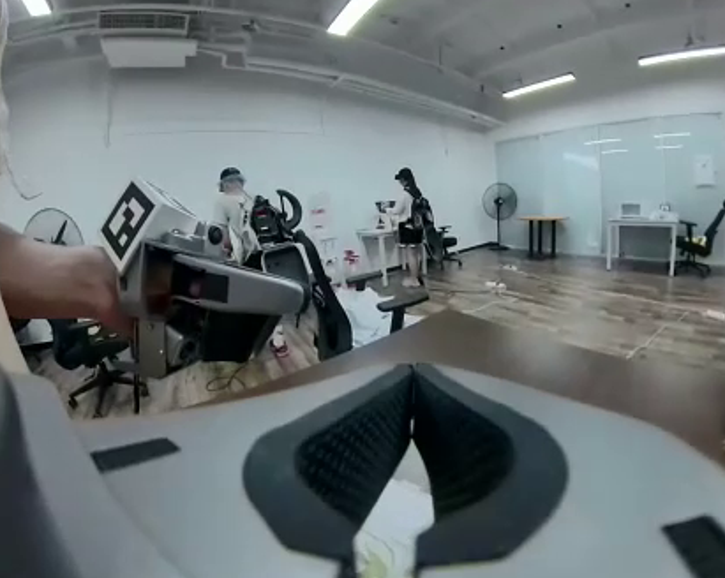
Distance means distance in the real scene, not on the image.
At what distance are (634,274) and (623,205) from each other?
1.042 m

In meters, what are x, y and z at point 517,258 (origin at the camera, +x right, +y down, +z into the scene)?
(2.785, -0.483, 4.256)

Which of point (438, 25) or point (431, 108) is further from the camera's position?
point (431, 108)

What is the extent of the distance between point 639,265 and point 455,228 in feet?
10.868

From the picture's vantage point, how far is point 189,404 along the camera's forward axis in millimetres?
1685

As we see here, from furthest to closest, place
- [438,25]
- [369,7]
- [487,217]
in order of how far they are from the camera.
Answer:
1. [487,217]
2. [438,25]
3. [369,7]

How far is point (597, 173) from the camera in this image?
3122 mm

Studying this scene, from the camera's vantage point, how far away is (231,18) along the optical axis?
1849mm

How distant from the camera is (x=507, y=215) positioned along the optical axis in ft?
16.273

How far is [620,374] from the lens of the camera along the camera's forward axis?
1.266ft

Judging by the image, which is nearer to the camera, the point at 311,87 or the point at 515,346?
the point at 515,346

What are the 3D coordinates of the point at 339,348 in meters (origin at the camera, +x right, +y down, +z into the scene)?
(-0.109, 0.275, 1.268)

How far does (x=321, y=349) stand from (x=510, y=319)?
1809mm

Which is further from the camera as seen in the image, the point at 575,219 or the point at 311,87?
the point at 575,219

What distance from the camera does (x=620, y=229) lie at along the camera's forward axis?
3.066m

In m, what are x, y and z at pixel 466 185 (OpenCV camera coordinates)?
(2.066, -2.046, 4.758)

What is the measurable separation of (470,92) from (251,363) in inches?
220.86

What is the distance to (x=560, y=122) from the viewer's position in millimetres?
3389

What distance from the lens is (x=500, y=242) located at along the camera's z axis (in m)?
5.362

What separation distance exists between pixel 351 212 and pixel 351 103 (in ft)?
5.465

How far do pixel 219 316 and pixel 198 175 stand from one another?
10.933ft

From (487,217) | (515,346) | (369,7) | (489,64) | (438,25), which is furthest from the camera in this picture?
(487,217)

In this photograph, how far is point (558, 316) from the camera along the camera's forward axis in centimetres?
212.2
